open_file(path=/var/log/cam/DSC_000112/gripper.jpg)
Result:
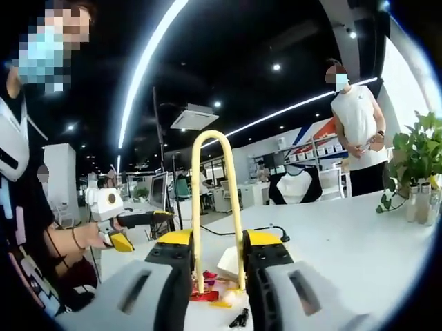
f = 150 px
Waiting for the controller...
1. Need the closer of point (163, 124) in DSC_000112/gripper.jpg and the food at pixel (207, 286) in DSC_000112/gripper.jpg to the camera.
The food at pixel (207, 286) in DSC_000112/gripper.jpg.
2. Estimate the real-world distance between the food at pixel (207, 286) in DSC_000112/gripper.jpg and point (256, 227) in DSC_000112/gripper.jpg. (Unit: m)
Roughly 0.46 m.
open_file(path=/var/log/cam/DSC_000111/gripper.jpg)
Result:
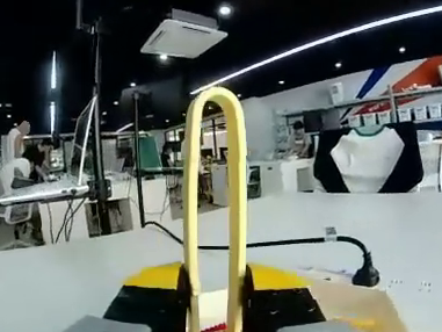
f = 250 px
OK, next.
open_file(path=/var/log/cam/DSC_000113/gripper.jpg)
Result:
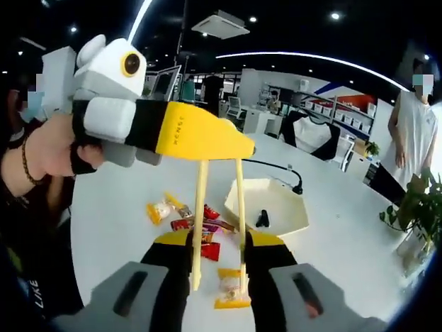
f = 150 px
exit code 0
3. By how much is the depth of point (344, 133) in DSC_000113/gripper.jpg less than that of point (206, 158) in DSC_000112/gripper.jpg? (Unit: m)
2.29 m.
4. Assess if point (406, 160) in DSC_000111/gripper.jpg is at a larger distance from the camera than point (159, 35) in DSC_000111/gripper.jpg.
Nope.
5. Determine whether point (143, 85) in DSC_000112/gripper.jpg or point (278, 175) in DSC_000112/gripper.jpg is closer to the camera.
Point (278, 175) in DSC_000112/gripper.jpg.
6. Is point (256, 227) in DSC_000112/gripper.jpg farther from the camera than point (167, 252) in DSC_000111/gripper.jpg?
Yep.
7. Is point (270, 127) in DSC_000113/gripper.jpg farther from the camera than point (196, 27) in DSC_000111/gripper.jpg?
Yep.
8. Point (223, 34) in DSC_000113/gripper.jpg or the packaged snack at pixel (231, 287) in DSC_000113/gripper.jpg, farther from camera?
Point (223, 34) in DSC_000113/gripper.jpg.
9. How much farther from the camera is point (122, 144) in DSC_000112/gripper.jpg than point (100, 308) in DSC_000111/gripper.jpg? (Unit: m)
4.03 m.
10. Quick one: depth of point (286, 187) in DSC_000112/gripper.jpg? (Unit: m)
Roughly 1.11 m.
